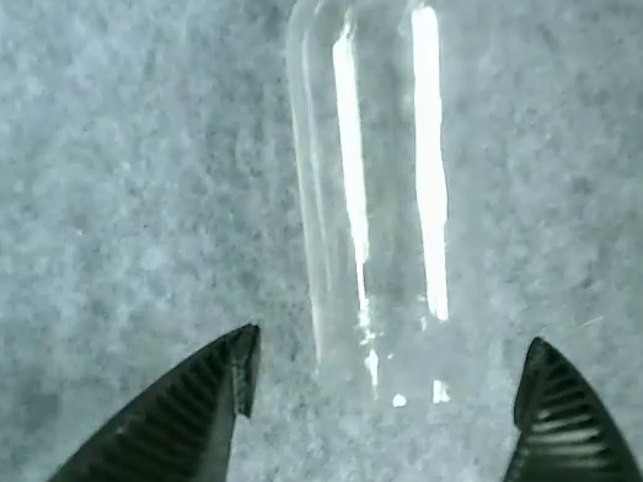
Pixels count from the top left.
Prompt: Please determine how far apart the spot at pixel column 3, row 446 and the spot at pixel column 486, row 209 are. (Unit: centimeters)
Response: Around 14.5 cm.

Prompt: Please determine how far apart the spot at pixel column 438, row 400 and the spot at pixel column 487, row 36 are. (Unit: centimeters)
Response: Around 10.5 cm.

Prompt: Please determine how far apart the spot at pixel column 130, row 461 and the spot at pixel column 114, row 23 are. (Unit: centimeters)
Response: Around 10.0 cm.

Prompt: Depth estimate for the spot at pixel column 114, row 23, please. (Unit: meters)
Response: Roughly 0.132 m.

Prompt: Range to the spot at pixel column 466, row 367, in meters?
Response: Approximately 0.167 m.

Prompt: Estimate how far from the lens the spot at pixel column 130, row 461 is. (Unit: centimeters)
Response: I'd estimate 8.5 cm.

